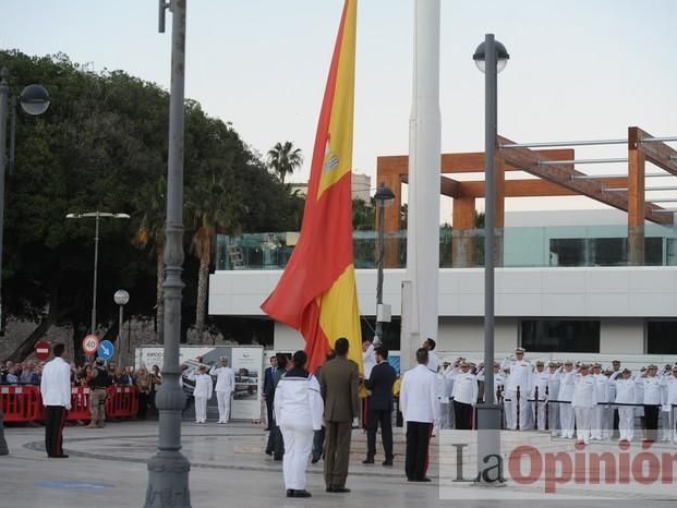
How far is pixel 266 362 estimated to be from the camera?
4323 centimetres

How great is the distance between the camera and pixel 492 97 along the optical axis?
1871 cm

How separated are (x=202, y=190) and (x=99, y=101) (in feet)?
25.4

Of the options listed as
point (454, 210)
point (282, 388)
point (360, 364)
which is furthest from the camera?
point (454, 210)

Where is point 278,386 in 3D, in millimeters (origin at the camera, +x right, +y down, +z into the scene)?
(-787, 1738, 17072)

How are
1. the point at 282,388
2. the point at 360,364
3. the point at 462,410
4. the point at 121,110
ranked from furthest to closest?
1. the point at 121,110
2. the point at 462,410
3. the point at 360,364
4. the point at 282,388

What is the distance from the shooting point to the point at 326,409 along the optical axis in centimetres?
1780

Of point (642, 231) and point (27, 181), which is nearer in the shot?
point (642, 231)

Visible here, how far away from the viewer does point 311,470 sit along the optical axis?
2142 centimetres

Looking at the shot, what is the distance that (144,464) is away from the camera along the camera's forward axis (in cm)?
2205

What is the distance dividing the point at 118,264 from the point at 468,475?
43522 mm

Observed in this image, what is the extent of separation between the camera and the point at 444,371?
3462 centimetres

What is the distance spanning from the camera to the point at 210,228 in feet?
191

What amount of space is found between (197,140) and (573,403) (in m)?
38.1

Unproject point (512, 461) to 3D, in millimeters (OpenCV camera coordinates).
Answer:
(3181, 3787, 23760)

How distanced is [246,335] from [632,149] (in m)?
33.1

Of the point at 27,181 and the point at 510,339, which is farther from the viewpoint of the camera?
the point at 27,181

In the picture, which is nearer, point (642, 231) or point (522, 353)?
point (522, 353)

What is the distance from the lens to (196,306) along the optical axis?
2494 inches

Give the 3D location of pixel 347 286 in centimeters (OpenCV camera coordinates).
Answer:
(15, 54, 2194)

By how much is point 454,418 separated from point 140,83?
37612 millimetres

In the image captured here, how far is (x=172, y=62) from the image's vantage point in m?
13.9

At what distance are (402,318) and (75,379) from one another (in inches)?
575
